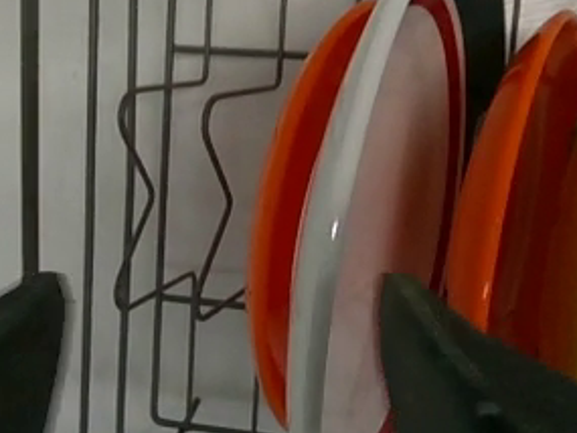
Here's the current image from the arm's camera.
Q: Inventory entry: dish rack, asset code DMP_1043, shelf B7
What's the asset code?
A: DMP_1043
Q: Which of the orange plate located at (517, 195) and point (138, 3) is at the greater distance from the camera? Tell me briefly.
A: Point (138, 3) sits farther back.
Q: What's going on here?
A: Orange, white and red dishes stand on edge in a dark wire rack over a pale surface. Two dark, blurry gripper fingers reach in from the lower left and lower right, with the white plate between them.
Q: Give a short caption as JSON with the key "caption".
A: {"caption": "Colourful plates standing in a wire dish rack"}
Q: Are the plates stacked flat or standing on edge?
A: Standing on edge
